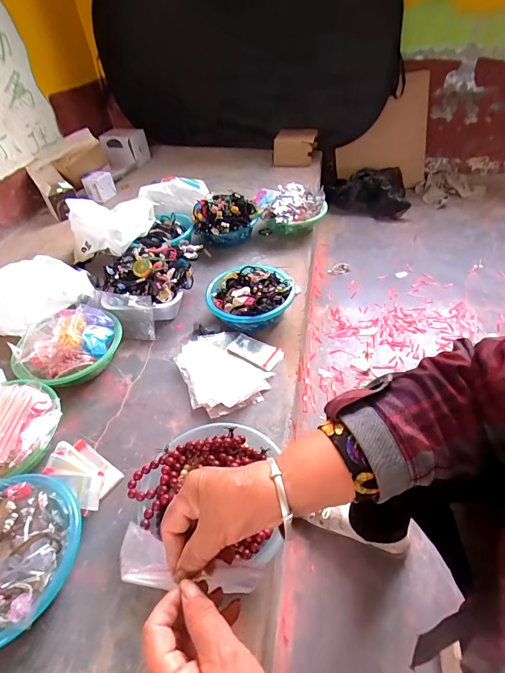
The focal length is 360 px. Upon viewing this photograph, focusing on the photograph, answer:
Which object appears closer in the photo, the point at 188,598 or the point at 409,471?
the point at 188,598

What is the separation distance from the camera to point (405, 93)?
5.461ft

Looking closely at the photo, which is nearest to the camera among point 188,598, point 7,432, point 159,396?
point 188,598

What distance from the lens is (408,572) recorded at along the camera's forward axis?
68.7cm

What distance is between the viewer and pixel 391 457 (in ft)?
0.947

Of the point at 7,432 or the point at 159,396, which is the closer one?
the point at 7,432

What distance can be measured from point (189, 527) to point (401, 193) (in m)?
1.809

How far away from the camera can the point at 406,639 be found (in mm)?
617

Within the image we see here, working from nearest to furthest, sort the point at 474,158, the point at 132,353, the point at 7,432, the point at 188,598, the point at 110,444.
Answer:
the point at 188,598, the point at 7,432, the point at 110,444, the point at 132,353, the point at 474,158

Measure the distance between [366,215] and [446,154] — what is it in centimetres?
64.6

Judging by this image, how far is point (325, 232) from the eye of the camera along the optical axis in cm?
159.6

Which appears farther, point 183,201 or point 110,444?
point 183,201

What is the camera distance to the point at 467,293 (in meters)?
1.255

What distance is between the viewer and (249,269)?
0.965 meters

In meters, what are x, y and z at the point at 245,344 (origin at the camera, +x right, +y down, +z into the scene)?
(-0.016, 0.019, 0.886)

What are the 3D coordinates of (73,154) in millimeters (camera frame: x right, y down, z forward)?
(-751, -764, 1494)

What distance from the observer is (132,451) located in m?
0.685

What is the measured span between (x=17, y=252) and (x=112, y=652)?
4.489ft

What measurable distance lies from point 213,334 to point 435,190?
150.4 centimetres

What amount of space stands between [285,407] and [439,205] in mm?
1480

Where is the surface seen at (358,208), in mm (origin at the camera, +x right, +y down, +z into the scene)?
(527, -635, 1771)

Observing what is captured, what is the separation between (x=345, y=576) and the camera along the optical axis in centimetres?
68.4

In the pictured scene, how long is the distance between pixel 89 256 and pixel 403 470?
1.201 m
